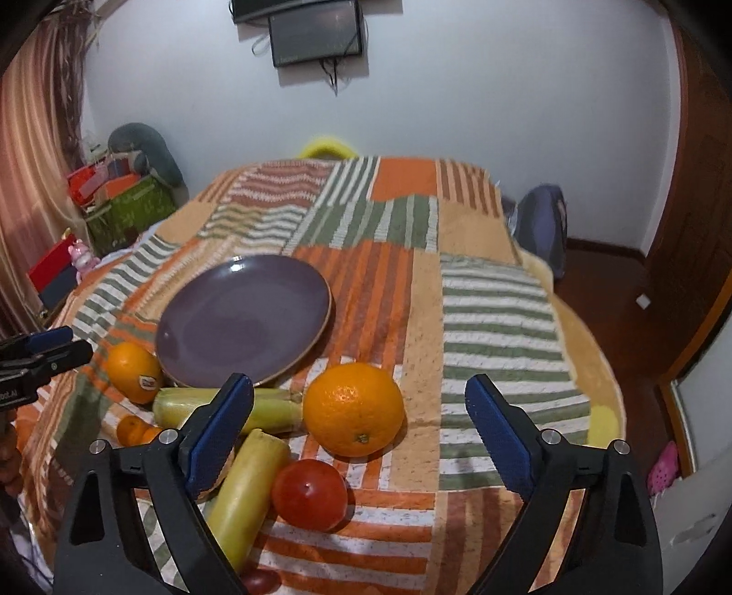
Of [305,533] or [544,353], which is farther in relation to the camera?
[544,353]

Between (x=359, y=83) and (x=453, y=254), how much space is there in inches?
42.84

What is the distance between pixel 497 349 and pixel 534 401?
59 mm

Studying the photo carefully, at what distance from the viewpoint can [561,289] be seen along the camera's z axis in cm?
110.0

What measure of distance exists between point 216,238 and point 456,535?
1.617ft

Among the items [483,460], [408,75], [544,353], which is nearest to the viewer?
[483,460]

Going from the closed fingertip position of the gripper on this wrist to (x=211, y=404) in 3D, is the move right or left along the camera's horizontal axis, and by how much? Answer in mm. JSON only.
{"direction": "left", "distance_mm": 49}

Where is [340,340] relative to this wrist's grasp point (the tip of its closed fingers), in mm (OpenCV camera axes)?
(-17, -4, 120)

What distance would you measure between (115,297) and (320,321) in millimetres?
337

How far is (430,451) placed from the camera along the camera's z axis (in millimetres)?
175

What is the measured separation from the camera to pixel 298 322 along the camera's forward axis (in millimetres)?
264

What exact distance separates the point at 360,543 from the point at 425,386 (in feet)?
0.426

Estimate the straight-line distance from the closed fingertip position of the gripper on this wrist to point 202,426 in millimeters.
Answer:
77

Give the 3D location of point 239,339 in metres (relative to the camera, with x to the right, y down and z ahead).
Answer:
(-0.116, 0.035, 0.259)

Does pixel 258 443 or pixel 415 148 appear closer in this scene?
pixel 258 443

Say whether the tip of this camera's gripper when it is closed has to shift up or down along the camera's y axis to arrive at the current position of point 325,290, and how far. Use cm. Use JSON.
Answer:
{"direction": "up", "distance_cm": 4.9}

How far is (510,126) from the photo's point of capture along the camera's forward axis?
38.33 inches

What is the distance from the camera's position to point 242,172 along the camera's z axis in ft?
1.811

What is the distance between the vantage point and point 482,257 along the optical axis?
1.148 feet

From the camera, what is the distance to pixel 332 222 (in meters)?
0.419

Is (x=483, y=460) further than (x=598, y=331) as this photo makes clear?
No

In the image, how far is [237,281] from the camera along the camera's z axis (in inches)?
12.46

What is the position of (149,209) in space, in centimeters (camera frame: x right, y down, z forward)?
(-117.0, -52.8, 120.7)

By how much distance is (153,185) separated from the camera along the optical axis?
1.200 metres

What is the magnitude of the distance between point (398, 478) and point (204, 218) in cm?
52.6

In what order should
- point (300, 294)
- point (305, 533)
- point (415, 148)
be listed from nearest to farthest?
point (305, 533), point (300, 294), point (415, 148)

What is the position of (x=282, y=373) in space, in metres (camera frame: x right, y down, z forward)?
(-0.062, 0.058, 0.223)
